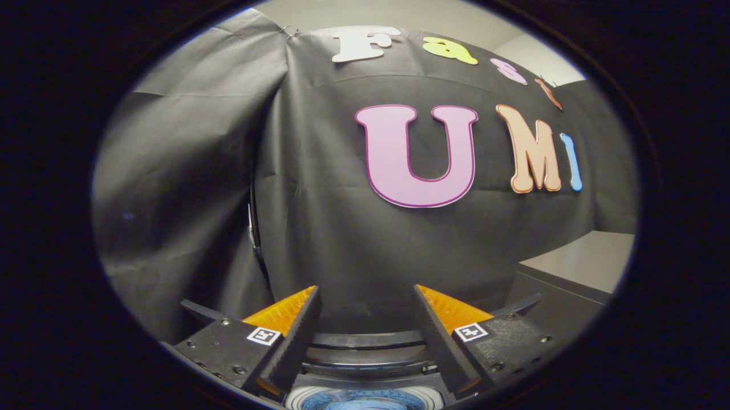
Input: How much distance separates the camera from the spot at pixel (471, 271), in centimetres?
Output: 37.5cm
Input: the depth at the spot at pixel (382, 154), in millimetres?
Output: 380mm
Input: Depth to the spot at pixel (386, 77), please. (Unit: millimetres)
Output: 361mm
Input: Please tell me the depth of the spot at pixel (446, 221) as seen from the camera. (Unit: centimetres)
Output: 37.7cm
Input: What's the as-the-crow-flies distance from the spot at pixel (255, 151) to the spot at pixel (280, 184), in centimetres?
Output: 11.6cm
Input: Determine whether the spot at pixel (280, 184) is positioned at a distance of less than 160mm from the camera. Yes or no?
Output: no
